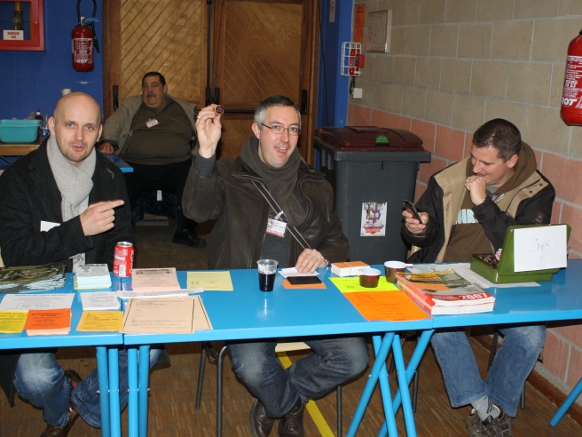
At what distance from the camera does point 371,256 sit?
417 centimetres

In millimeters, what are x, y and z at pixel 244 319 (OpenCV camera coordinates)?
(-144, 312, 1928)

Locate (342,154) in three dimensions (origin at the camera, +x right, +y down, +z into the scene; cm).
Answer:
(33, -40, 393)

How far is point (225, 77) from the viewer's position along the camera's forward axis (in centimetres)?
610

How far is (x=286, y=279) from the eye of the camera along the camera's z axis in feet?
7.57

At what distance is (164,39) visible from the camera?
232 inches

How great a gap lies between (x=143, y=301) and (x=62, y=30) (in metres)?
4.48

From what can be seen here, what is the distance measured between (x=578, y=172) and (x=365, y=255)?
163cm

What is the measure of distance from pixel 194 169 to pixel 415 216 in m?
1.00

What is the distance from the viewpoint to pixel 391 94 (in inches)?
185

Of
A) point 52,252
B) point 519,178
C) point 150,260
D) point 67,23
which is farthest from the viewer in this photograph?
point 67,23

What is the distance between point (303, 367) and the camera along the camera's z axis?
252cm

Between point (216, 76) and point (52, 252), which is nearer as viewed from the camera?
point (52, 252)

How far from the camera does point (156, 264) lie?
15.4 ft

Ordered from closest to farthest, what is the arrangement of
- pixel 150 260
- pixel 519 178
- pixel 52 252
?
1. pixel 52 252
2. pixel 519 178
3. pixel 150 260

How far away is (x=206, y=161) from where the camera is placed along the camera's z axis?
2385 millimetres

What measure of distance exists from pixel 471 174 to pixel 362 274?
3.06 feet

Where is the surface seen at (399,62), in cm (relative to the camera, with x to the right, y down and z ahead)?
(79, -114, 457)

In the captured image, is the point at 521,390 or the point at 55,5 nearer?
the point at 521,390

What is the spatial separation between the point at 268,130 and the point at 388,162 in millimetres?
1606

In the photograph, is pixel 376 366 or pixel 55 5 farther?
pixel 55 5

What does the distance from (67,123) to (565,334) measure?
7.90 feet

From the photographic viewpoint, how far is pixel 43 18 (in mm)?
5642
